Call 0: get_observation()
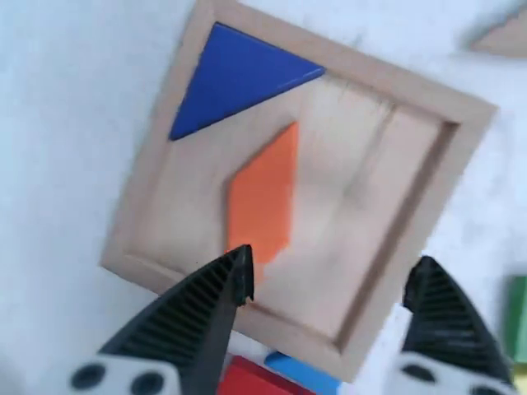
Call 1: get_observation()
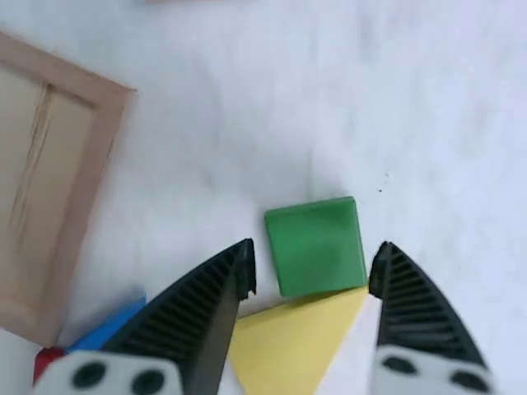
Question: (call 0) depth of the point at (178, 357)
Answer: about 82 mm

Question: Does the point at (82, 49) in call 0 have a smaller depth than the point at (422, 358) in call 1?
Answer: nope

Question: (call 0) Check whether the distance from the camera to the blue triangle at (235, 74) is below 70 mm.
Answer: nope

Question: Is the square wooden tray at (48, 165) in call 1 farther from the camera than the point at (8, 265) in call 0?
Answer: nope

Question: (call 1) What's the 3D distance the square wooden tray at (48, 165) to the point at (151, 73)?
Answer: about 60 mm

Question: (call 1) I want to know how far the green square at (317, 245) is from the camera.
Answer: about 151 mm

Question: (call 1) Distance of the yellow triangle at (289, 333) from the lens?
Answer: about 159 mm

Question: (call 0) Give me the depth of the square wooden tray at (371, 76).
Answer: about 150 mm

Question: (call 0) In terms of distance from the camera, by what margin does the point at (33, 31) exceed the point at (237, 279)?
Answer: about 49 mm

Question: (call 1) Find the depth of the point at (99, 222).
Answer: about 162 mm

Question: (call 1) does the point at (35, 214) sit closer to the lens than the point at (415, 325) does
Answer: nope

